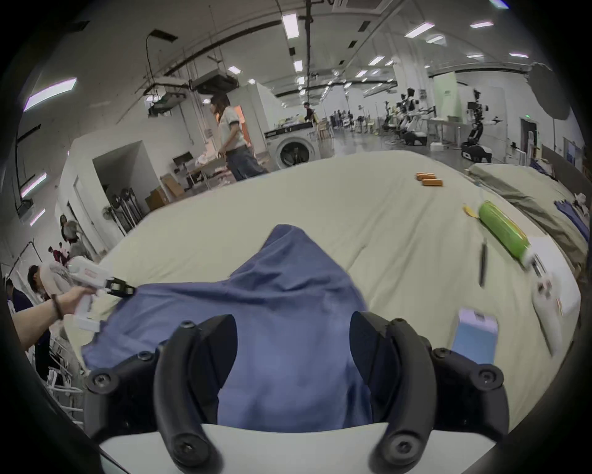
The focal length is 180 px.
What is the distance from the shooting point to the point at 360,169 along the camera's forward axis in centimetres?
67.8

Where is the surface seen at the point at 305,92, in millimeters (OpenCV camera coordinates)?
(412, -6419, 6015)

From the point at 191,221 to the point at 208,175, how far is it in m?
6.47

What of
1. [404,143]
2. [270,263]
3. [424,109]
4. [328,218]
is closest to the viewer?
[270,263]

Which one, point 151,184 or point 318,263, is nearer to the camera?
point 318,263

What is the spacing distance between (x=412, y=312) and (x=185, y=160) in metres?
6.87

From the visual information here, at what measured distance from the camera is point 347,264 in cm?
28.3

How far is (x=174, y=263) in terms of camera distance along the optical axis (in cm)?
42.5

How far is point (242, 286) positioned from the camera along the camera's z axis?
0.938 ft

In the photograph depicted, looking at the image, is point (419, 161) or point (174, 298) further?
point (419, 161)

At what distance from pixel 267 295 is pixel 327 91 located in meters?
8.73

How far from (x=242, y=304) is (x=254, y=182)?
74.8cm

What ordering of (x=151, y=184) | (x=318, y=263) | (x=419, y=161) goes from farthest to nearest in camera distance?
(x=151, y=184), (x=419, y=161), (x=318, y=263)

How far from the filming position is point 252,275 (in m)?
0.29

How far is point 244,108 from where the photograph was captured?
5382 mm

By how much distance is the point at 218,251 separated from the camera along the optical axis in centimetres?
42.1

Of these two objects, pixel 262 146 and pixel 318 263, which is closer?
pixel 318 263

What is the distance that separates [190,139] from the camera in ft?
17.52

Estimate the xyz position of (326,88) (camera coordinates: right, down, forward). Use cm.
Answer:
(133.3, -655.5, 582.2)

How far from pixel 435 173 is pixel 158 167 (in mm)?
6583

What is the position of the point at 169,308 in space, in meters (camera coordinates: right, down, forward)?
(-0.269, 0.150, 0.288)

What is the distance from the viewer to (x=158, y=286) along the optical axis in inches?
13.78

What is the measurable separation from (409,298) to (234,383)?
0.838 ft
